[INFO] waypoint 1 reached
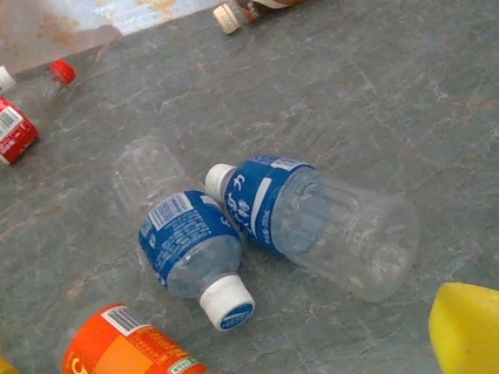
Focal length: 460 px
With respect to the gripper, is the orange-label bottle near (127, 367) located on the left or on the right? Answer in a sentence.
To grasp the orange-label bottle near (127, 367), the jaws have to slide left.
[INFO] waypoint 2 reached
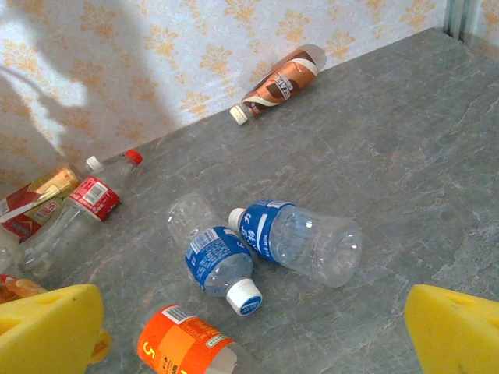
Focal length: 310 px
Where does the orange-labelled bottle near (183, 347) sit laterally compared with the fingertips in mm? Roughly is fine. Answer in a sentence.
The TCP must translate sideways to align with the orange-labelled bottle near (183, 347), by 60 mm to the left.
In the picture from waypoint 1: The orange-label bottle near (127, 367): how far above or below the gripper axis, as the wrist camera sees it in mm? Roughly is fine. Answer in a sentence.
In the eye-in-hand camera, the up/down gap between the gripper's aim and the orange-label bottle near (127, 367) is 164 mm down.
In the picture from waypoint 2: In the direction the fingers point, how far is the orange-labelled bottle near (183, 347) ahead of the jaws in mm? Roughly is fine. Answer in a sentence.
The gripper's remaining advance to be level with the orange-labelled bottle near (183, 347) is 106 mm.
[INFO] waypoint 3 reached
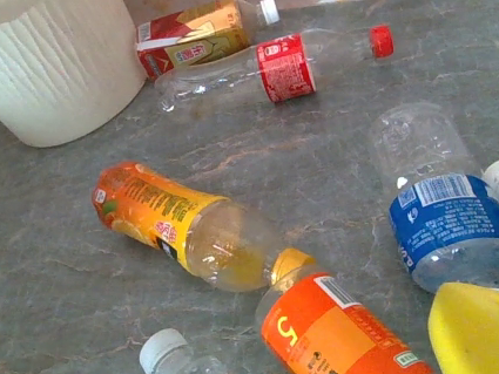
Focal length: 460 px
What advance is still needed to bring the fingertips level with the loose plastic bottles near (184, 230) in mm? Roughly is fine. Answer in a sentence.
The forward distance from the fingertips along the gripper's axis to the loose plastic bottles near (184, 230) is 199 mm.
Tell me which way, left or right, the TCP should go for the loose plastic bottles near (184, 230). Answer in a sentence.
In this image, the loose plastic bottles near (184, 230) sit on the gripper's left.
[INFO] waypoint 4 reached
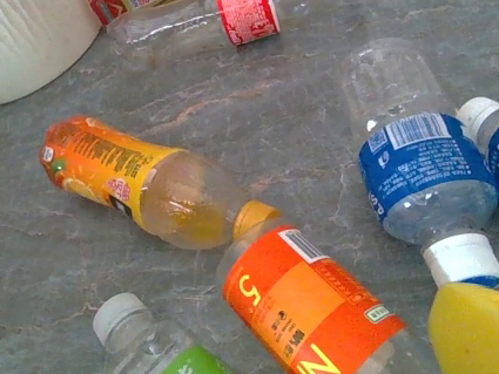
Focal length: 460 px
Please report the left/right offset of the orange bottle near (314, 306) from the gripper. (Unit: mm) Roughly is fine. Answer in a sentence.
Taken left-right from the claw, the orange bottle near (314, 306) is located 53 mm to the right.
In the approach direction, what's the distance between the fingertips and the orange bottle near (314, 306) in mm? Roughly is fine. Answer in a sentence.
The axial distance from the jaws to the orange bottle near (314, 306) is 88 mm.
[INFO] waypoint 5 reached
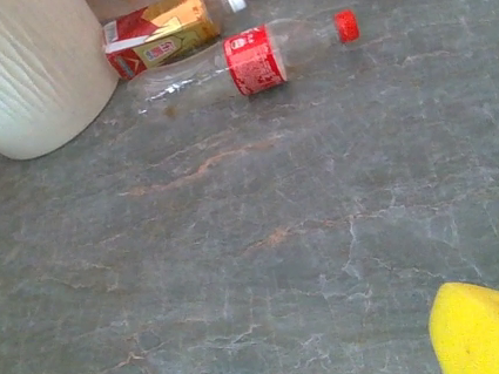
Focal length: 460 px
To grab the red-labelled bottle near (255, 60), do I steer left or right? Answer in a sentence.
To bring the tool in line with the red-labelled bottle near (255, 60), nudge it right.
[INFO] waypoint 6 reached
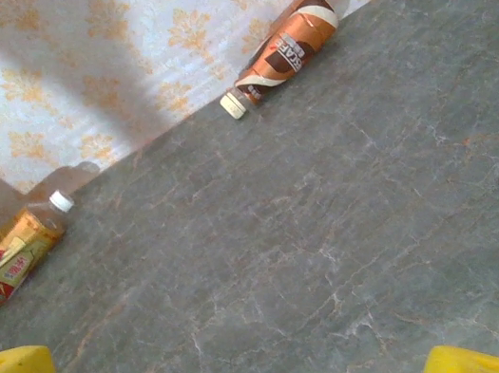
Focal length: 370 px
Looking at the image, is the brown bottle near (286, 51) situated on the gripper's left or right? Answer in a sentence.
To grasp the brown bottle near (286, 51), the jaws have to slide right.
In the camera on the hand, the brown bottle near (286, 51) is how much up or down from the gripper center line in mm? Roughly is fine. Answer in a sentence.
To line the gripper up with the brown bottle near (286, 51) in its own frame, it must move 65 mm up.
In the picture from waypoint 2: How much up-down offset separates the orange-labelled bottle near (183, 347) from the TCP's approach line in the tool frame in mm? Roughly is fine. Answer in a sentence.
On the wrist cam picture, the orange-labelled bottle near (183, 347) is away from where the fingers aim, vertically, by 170 mm down.
